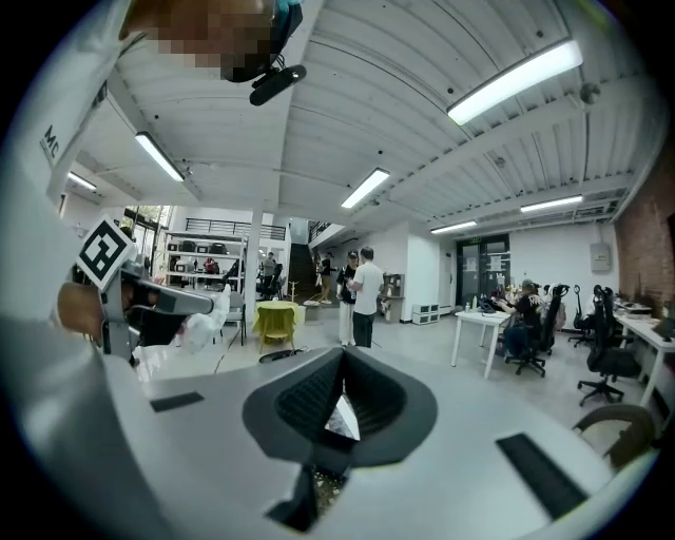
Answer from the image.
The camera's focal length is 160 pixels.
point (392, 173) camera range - 2332 mm
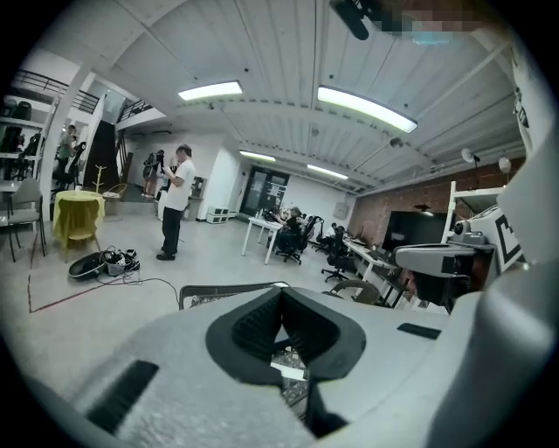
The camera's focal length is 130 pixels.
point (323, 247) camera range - 4975 mm
